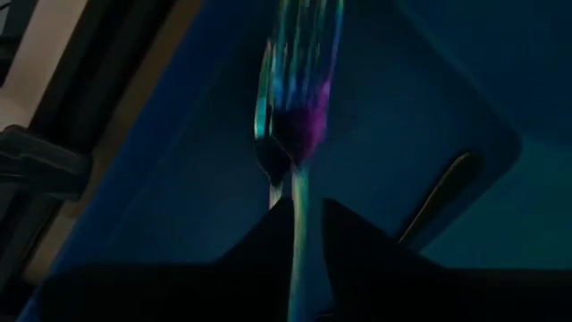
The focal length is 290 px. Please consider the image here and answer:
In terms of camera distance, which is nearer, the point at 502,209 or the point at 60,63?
the point at 60,63

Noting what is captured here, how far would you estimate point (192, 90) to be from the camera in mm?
131

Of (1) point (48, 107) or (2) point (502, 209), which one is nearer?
(1) point (48, 107)

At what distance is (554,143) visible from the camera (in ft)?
0.546

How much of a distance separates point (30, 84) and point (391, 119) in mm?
164

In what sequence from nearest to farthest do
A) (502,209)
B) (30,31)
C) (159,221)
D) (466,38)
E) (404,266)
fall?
(404,266), (30,31), (466,38), (159,221), (502,209)

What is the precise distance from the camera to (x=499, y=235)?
0.192 meters

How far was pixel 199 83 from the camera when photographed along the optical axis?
130mm

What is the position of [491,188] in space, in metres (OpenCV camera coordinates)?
(0.124, 0.015, 0.175)

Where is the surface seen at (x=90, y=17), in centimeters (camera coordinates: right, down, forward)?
(-7.5, -5.6, 11.0)

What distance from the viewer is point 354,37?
0.429 ft

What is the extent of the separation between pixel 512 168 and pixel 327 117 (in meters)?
0.120

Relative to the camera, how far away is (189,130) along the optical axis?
5.51 inches

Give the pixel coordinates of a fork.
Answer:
[297, 134]

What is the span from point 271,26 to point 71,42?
3.12 inches

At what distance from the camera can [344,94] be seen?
0.142 metres

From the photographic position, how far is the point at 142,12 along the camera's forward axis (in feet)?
0.371

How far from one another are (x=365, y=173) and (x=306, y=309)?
10.5cm
